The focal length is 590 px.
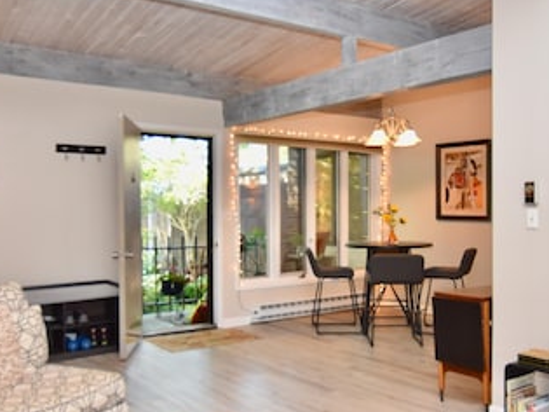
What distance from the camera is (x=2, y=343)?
9.72 ft

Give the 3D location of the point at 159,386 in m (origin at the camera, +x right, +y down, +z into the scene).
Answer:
(-0.83, 1.31, 4.28)

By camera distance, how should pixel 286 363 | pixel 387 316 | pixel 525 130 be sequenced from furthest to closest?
pixel 387 316, pixel 286 363, pixel 525 130

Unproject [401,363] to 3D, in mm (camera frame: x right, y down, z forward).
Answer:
(1044, 1294, 4799)

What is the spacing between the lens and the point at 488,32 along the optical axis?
3.64m

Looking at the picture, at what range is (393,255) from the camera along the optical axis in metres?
5.62

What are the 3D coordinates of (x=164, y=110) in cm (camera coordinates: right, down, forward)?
(-115, -99, 619)

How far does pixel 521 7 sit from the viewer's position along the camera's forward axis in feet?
10.7

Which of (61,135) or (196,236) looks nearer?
(61,135)

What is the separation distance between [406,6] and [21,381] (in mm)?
3804

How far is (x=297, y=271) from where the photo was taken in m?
7.28

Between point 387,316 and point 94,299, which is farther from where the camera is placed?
point 387,316

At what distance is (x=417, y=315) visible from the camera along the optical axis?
5.70 meters

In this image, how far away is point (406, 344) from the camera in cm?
549

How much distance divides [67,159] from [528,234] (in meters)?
4.16

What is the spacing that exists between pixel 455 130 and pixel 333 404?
3941mm

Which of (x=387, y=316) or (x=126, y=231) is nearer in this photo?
(x=126, y=231)

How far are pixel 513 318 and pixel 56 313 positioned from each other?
3.82 m

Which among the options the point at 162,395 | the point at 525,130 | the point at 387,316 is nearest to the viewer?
the point at 525,130

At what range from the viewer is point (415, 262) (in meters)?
5.55

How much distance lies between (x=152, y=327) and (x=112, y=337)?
1.00 m

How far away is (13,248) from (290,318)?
3172mm

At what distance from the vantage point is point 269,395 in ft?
13.2
